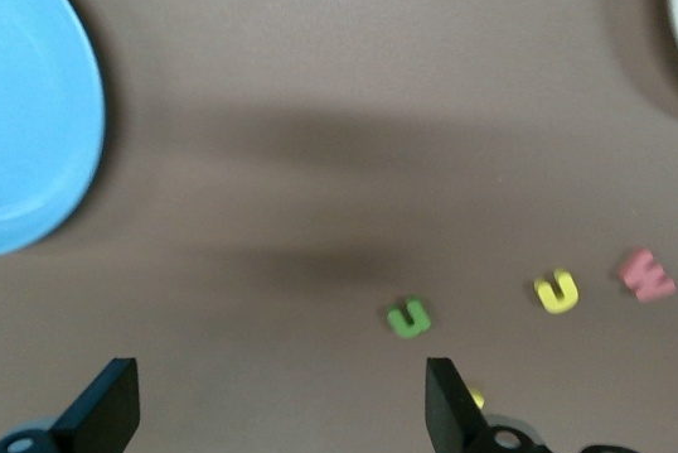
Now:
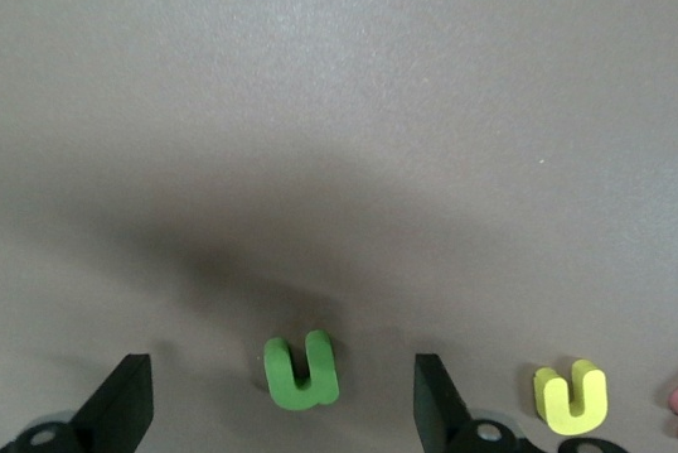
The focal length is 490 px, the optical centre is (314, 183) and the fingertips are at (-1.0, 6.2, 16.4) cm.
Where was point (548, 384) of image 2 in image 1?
[540, 288]
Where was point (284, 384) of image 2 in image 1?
[400, 326]
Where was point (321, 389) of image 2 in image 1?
[420, 323]
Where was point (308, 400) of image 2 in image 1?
[415, 331]
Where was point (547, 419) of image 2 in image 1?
[545, 306]
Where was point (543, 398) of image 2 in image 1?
[539, 295]
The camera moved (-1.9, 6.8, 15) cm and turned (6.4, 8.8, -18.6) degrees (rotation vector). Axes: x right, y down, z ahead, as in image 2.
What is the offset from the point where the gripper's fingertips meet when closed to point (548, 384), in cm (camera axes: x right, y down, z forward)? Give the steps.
Same point in image 1: (540, 288)
Lens distortion: small
With the camera's turn undone = (540, 288) rotated by (-6.4, -8.8, 18.6) degrees = (410, 394)
Parallax in x = 410 - 548 = -138 px
Pixels from centre = 410 - 314 = 96 px
Depth = (focal length × move right - pixels from centre × move ahead) / parallax = (490 × (-1.9) - 96 × 15) / (-138) = (-931 - 1440) / (-138) = -2371 / (-138) = 17.2 cm
Right of the camera = (x - centre x) × depth / focal length = (548 - 314) × 17.2 / 490 = 8.2 cm
Down from the camera = (y - centre y) × depth / focal length = (384 - 183) × 17.2 / 490 = 7.1 cm
From the fingertips = (right, down, depth) - fingertips = (8.2, 7.1, 17.2) - (-1.0, 6.2, 16.4) = (9.2, 0.9, 0.8) cm
Between the fingers? no
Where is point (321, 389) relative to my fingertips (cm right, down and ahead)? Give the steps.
Same point in image 1: (420, 323)
Lens distortion: small
With the camera's turn undone = (420, 323) rotated by (-6.4, -8.8, 18.6) degrees = (287, 397)
Parallax in x = 287 - 321 = -34 px
Pixels from centre = 287 - 314 = -27 px
Depth = (focal length × move right - pixels from centre × move ahead) / parallax = (490 × (-1.9) - (-27) × 15) / (-34) = (-931 - (-405)) / (-34) = -526 / (-34) = 15.5 cm
Right of the camera = (x - centre x) × depth / focal length = (321 - 314) × 15.5 / 490 = 0.2 cm
Down from the camera = (y - centre y) × depth / focal length = (389 - 183) × 15.5 / 490 = 6.5 cm
From the fingertips = (right, down, depth) - fingertips = (0.2, 6.5, 15.5) - (-1.0, 6.2, 16.4) = (1.2, 0.3, -0.9) cm
Between the fingers? yes
